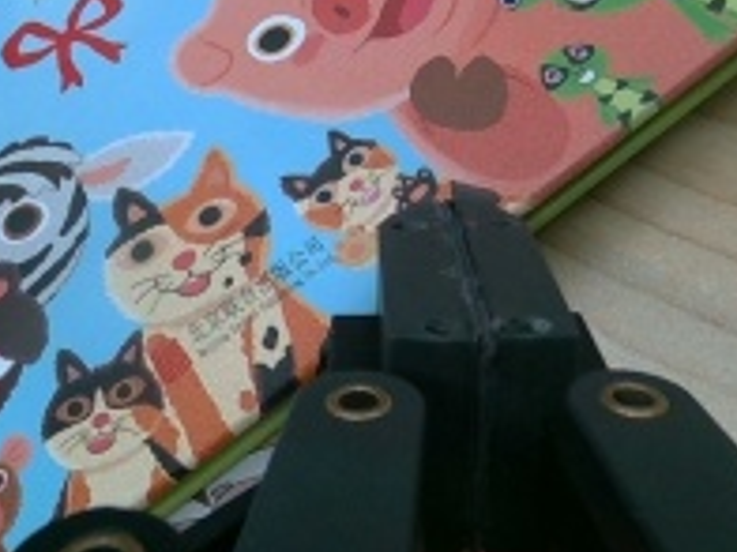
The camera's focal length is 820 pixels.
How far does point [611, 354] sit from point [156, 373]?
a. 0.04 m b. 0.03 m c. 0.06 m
c
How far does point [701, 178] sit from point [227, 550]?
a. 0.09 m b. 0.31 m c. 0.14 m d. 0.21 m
a
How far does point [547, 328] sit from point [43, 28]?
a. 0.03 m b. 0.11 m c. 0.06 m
b
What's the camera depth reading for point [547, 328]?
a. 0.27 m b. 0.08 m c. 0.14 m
b
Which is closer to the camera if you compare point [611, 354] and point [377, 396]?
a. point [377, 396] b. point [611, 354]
a
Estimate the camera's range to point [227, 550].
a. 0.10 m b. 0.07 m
b
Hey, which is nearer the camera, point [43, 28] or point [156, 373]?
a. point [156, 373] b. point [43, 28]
a
